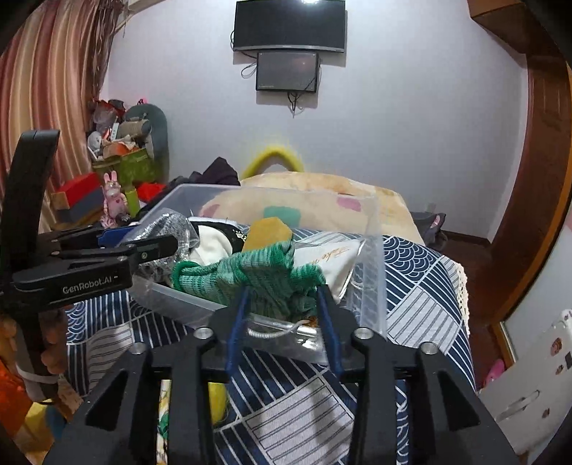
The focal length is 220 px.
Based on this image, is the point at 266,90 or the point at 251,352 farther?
the point at 266,90

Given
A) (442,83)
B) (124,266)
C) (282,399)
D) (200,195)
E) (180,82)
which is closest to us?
(124,266)

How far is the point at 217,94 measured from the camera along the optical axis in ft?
4.350

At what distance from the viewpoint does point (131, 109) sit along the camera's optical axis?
131.2cm

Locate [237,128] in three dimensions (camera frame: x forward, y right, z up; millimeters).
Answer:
(1456, -345, 742)

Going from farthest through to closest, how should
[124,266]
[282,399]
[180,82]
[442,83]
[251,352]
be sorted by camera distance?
[180,82]
[442,83]
[251,352]
[282,399]
[124,266]

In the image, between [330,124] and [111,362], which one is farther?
[330,124]

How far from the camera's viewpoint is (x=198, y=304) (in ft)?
0.453

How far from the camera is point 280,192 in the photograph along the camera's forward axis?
25.2 cm

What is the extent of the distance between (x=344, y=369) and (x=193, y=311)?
0.128 m

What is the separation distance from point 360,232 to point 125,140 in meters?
1.701

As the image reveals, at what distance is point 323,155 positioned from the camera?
4.879ft

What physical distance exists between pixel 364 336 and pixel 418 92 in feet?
5.543

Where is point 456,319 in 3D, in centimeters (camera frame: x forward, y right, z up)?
(17.9, 18.8, -9.3)

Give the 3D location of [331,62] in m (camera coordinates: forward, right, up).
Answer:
(1.124, 0.299, 1.102)

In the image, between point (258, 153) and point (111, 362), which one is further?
point (258, 153)

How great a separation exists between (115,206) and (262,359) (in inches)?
42.93

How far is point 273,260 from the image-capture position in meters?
0.103

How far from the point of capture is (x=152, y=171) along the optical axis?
1477 mm

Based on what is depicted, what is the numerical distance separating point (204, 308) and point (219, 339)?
0.237ft

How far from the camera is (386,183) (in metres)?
1.518

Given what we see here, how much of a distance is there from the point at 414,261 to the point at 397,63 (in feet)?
4.974

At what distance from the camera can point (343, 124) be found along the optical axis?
134.4cm
